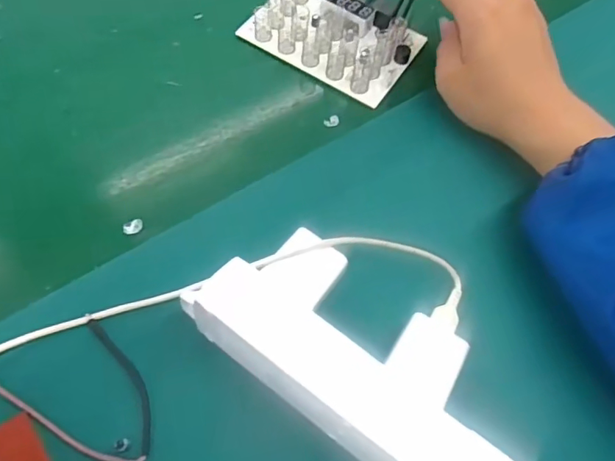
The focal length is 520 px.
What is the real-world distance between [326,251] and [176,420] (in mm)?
119

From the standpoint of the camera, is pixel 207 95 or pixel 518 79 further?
pixel 207 95

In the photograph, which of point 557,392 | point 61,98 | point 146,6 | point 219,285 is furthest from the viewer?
point 146,6

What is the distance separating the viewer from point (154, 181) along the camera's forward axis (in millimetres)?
347

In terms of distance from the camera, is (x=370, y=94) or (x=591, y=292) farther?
(x=370, y=94)

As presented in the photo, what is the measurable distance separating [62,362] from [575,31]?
0.64 m

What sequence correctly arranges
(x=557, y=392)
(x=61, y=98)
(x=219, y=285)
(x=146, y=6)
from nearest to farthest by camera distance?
1. (x=219, y=285)
2. (x=557, y=392)
3. (x=61, y=98)
4. (x=146, y=6)

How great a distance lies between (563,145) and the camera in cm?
31.8

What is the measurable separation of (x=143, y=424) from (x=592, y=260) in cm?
24.8

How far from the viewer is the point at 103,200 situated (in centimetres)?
33.3

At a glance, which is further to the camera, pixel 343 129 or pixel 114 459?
pixel 343 129

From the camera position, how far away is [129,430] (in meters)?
0.27

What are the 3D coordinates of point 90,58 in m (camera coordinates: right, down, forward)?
(-0.164, -0.130, 0.390)

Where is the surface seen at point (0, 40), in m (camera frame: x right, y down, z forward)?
(-0.230, -0.142, 0.386)

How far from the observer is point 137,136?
14.24 inches

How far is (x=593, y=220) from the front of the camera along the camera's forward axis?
0.908 ft

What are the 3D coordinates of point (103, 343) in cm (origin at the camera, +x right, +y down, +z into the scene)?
(-11.1, 6.1, 28.4)

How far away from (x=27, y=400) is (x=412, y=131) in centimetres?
29.2

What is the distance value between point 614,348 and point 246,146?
25.5 centimetres

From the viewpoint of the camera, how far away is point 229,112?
0.38 metres

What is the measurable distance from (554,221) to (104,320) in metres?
0.26

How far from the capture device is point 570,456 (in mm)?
297

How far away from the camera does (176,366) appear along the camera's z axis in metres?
0.28
